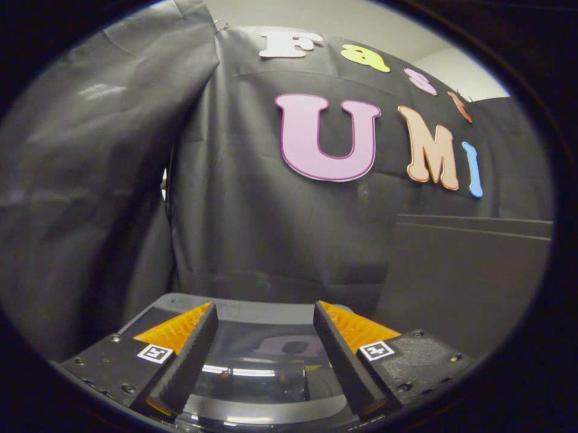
Prompt: Where along the depth axis is the surface at column 158, row 343, counting from the camera?
(1) 6.2 centimetres (2) 2.8 centimetres
Response: 1

Prompt: how far between the surface at column 138, row 177 and the black cloth wall at pixel column 266, row 240
(1) 18.6 centimetres (2) 35.3 centimetres
Response: 2

Prompt: whether the surface at column 203, row 176 is farther from the viewer than the surface at column 431, row 233
(1) No (2) Yes
Response: 2

Prompt: Which one is more distant from the lens: the surface at column 251, row 110 or the surface at column 138, row 177?
(1) the surface at column 138, row 177 (2) the surface at column 251, row 110
Response: 2

Prompt: What's the distance between the surface at column 431, row 233 and the surface at column 251, row 110?
(1) 98.2 centimetres (2) 55.2 centimetres (3) 31.1 centimetres
Response: 2

Prompt: Work out how far the surface at column 158, row 343 is from the surface at column 324, row 249.
(1) 47.6 centimetres (2) 72.5 centimetres
Response: 1

